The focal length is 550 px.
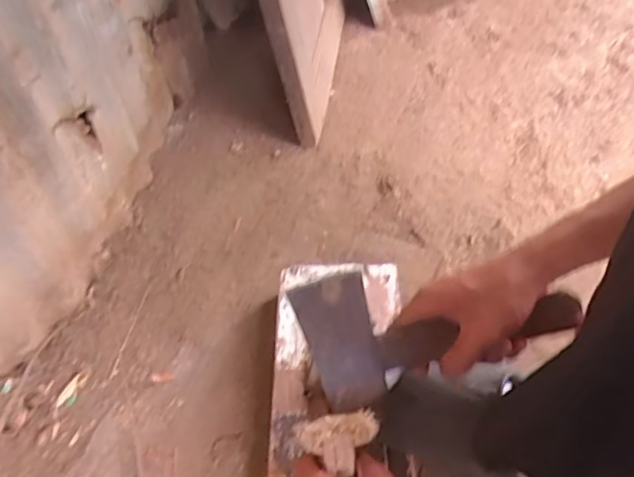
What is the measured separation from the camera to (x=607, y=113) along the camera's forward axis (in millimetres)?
905

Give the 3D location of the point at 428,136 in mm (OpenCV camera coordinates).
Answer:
(180, -164, 888)

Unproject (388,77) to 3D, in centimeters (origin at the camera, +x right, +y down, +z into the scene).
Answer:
(12.7, -28.3, 97.2)

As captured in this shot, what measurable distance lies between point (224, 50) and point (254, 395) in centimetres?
60.2

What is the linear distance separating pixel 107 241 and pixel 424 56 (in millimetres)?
644

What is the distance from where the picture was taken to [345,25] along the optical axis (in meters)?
0.99

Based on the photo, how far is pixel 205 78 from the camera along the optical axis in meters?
0.94

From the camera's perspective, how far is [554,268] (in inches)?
17.42

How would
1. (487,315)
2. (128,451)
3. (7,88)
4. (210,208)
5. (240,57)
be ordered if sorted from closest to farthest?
(487,315) < (7,88) < (128,451) < (210,208) < (240,57)

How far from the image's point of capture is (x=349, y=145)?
87.3 cm

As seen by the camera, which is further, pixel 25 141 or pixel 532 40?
pixel 532 40

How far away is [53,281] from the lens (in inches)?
25.88

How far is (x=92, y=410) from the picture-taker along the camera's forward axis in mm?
614

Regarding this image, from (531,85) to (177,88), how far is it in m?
0.60

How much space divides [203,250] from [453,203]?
0.36 metres

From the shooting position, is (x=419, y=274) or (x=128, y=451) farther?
(x=419, y=274)

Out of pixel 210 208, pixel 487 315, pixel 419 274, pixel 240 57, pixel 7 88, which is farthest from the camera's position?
pixel 240 57

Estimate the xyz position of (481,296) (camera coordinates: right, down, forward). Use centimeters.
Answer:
(13.2, 4.6, 44.3)

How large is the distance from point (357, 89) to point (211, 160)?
284mm

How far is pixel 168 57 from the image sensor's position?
2.757 ft

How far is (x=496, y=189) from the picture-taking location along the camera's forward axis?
0.81m

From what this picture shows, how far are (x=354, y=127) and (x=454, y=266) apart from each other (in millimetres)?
302

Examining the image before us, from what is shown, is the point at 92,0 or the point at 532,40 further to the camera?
the point at 532,40
